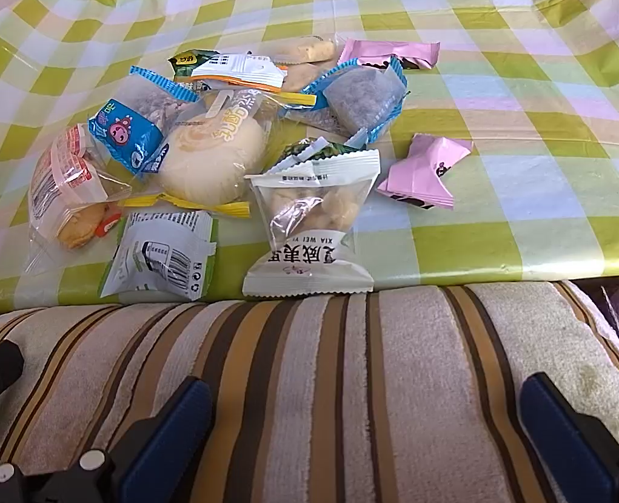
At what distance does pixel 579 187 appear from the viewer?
0.193m

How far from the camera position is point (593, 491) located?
0.158 ft

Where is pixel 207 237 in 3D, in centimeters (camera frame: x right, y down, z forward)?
(-5.7, -0.8, 20.2)

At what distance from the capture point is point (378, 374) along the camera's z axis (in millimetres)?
110

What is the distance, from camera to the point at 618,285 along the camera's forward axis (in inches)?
6.75

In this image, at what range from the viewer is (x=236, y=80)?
8.53 inches

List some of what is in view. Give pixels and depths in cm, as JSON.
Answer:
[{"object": "green-white sachet", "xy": [162, 256], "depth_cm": 17.5}, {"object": "white pouch", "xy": [310, 224], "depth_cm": 17.0}, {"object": "round bun", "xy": [214, 161], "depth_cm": 19.6}]

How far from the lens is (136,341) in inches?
5.41

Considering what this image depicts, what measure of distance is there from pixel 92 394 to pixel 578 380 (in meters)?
0.173

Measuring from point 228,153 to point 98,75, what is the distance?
0.370m

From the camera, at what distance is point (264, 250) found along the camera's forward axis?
0.199m

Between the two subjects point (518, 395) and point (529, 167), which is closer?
point (518, 395)

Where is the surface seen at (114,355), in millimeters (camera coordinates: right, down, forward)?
(-79, 39, 131)

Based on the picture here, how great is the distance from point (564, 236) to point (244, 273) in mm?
178

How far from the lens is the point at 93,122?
234mm

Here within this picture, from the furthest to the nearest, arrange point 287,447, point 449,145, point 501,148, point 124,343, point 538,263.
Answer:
1. point 501,148
2. point 449,145
3. point 538,263
4. point 124,343
5. point 287,447

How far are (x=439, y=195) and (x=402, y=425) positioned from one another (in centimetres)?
11.5

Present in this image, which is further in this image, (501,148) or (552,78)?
(552,78)
